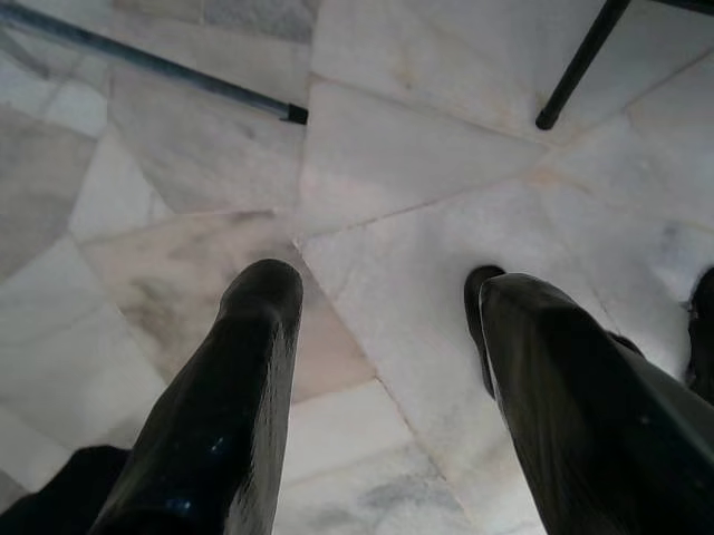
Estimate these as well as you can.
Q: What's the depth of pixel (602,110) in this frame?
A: 59.4 centimetres
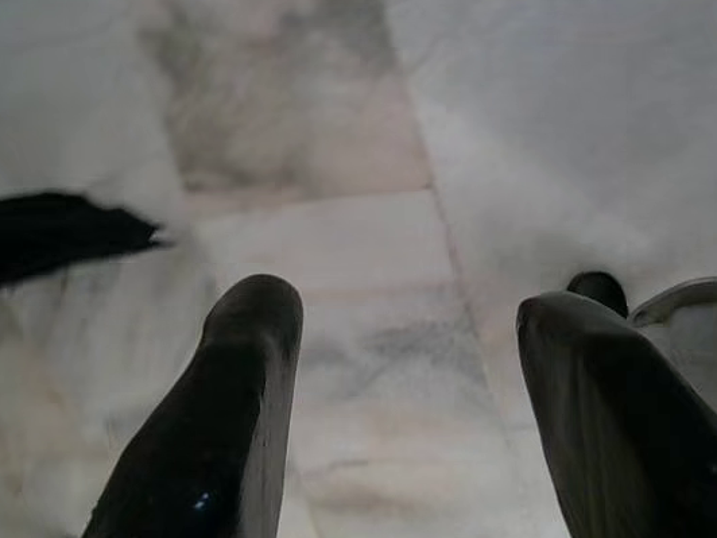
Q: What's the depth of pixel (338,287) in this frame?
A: 67.5 centimetres
